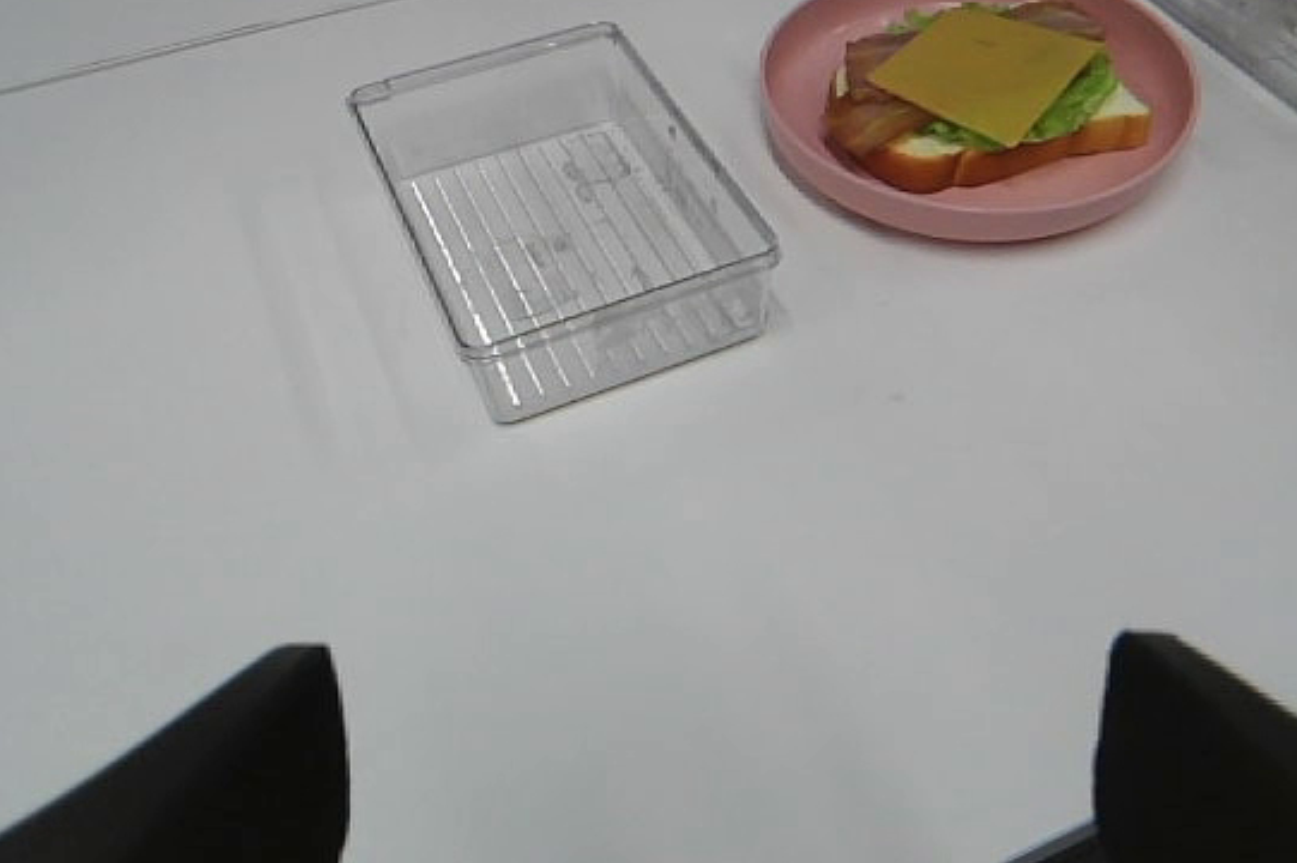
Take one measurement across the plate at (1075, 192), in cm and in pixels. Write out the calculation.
Real size ≈ 20.4 cm
Opposite edges: (763, 100), (1197, 100)
Size in the image = 1197 - 763 = 434 px
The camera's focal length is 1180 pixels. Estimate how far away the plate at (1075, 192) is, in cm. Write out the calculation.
Distance = focal length · real size / size in the image = 1180 · 20.4 / 434 = 55.5 cm
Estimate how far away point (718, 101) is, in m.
0.618
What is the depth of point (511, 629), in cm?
41.4
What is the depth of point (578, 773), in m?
0.379
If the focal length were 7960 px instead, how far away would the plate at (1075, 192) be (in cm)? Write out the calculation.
Distance = focal length · real size / size in the image = 7960 · 20.4 / 434 = 374.2 cm
